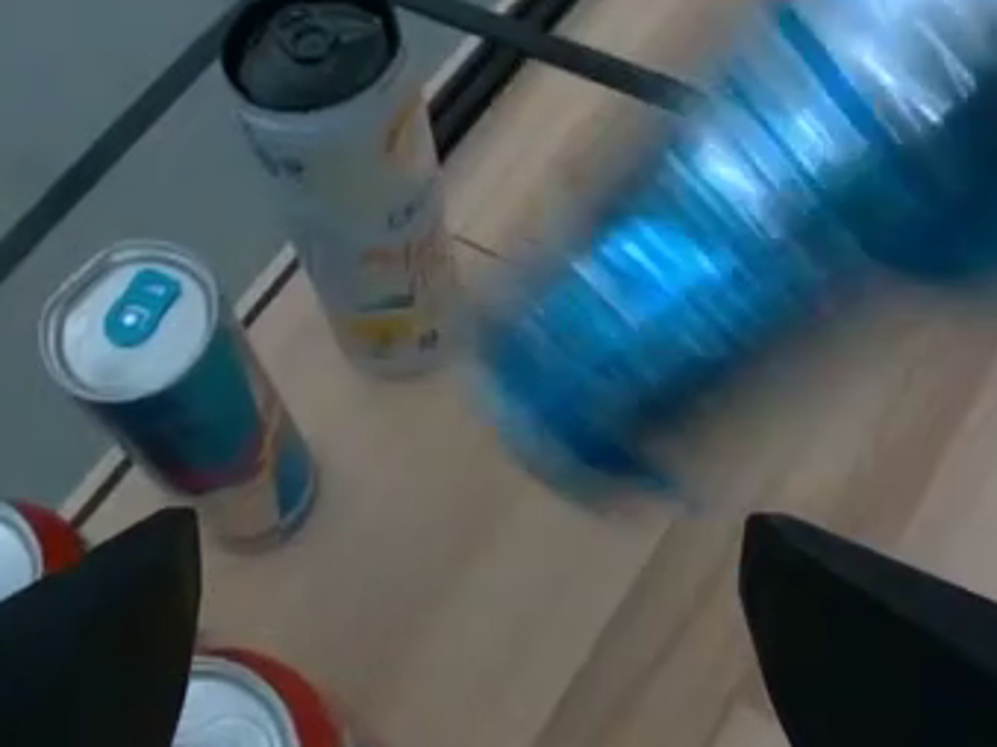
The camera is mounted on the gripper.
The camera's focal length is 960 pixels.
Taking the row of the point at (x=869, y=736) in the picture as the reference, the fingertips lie above it.
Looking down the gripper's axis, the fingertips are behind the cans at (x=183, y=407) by 0.15 m.
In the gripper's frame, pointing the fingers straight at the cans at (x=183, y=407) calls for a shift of 0.07 m to the left and 0.04 m down.
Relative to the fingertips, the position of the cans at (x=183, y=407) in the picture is higher.
